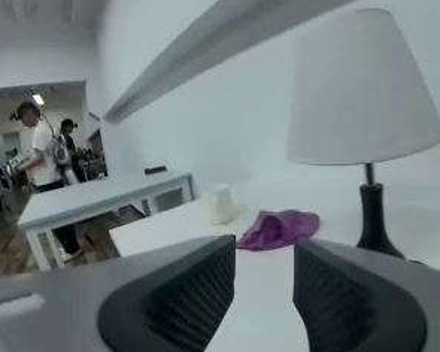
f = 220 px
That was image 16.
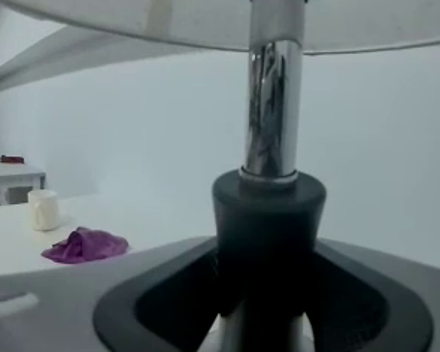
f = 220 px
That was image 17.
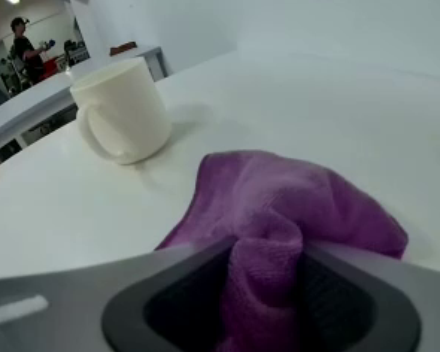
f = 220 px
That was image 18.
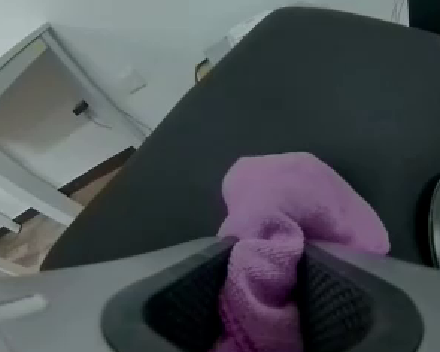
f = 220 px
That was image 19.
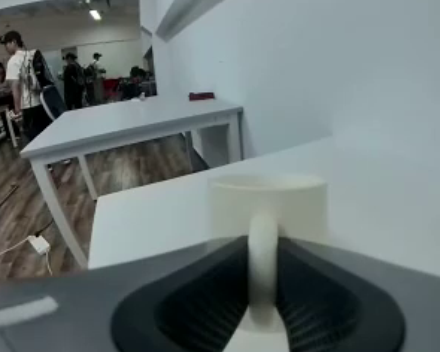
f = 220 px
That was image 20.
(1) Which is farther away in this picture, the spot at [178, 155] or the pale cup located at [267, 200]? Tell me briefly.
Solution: The spot at [178, 155].
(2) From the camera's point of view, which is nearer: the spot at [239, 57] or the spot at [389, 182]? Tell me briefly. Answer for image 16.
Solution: It looks like the spot at [389, 182] is nearer.
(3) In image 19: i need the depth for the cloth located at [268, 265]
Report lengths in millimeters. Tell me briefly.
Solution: About 97 millimeters from the camera.
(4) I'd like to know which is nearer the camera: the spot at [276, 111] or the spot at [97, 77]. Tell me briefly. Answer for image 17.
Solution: The spot at [276, 111] sits closer.
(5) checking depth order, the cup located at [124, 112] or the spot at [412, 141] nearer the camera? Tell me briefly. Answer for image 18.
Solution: The spot at [412, 141] is closer.
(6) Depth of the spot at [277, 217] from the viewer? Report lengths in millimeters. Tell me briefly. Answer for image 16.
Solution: 435 millimeters or so.
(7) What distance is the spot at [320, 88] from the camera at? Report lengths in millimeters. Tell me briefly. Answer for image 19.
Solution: It's about 199 millimeters away.
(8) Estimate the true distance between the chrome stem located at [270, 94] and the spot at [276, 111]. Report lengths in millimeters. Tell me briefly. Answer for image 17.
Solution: Somewhere around 6 millimeters.
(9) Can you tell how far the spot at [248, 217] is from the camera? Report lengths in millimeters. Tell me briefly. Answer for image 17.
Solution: 75 millimeters, roughly.
